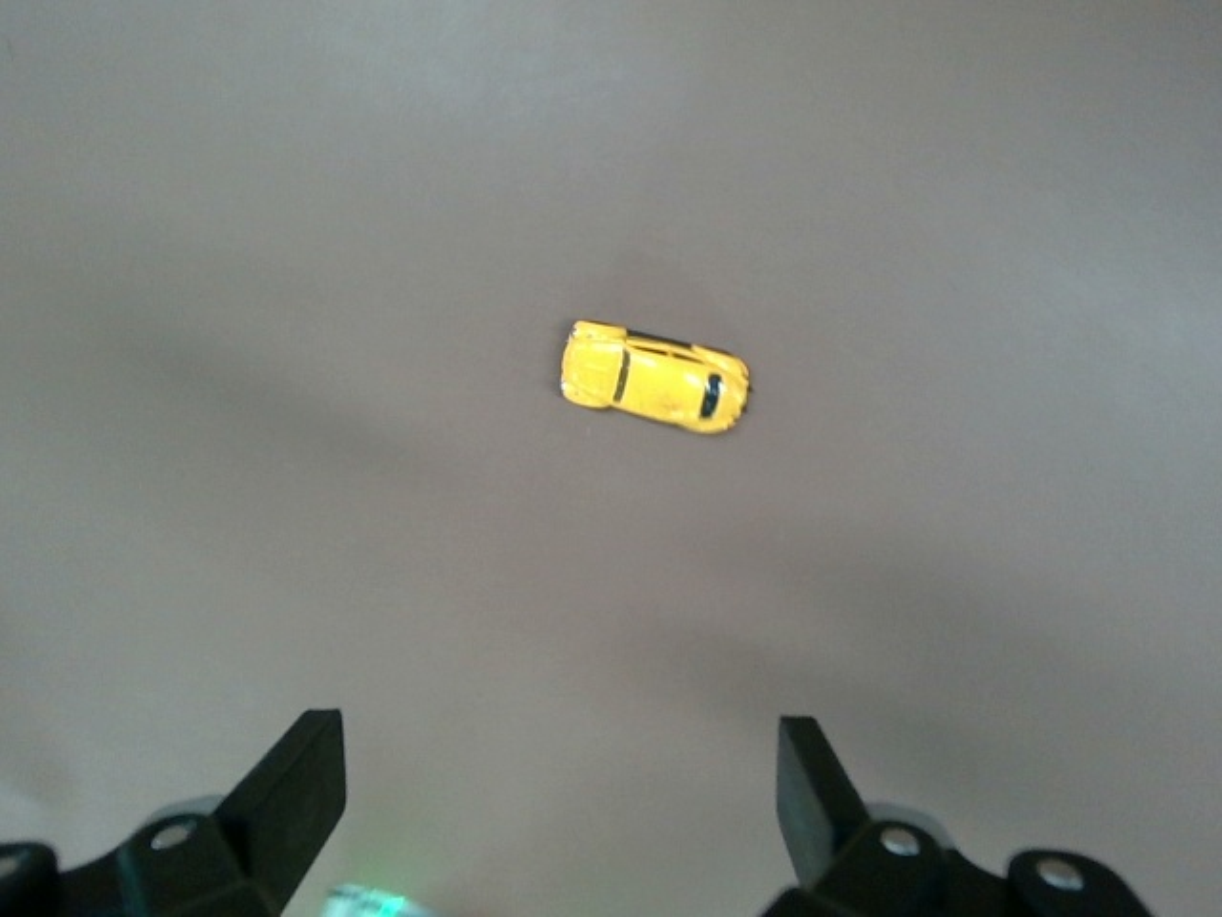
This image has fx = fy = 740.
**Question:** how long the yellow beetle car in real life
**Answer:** 105 mm

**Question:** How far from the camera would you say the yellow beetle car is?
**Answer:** 400 mm

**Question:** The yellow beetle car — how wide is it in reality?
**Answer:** 45 mm

